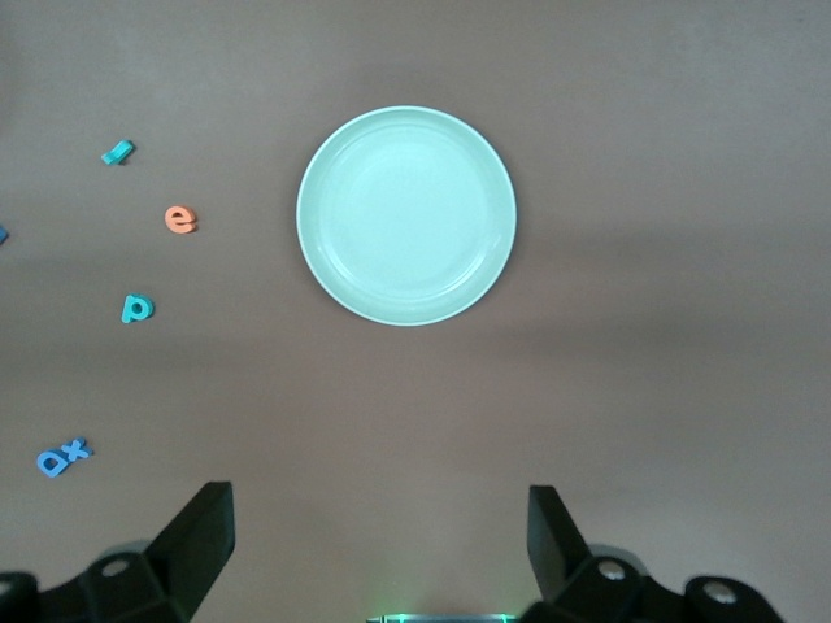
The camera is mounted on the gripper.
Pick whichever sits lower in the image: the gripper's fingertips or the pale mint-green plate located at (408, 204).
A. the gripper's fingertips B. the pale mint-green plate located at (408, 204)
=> A.
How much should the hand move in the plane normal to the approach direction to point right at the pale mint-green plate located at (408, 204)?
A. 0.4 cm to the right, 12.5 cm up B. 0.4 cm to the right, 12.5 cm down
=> A.
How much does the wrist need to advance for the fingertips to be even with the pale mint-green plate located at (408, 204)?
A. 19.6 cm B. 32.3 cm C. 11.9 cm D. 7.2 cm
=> B.
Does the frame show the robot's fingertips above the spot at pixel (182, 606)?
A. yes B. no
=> A.
